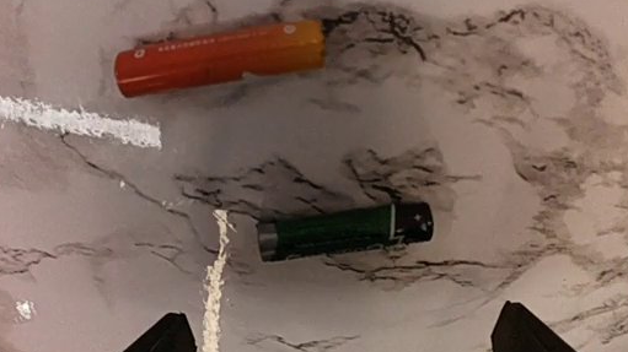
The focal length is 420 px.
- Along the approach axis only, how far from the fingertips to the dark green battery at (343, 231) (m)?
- 0.014 meters.
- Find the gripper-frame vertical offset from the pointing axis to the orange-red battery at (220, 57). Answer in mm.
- Up: 63 millimeters.
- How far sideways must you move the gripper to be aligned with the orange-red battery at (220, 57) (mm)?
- Left: 24 millimeters.
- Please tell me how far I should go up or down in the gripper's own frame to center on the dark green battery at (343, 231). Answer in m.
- Up: 0.021 meters.
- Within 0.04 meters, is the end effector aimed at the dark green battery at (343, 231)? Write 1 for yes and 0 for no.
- 1
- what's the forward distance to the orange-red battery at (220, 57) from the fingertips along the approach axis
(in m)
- 0.015 meters.
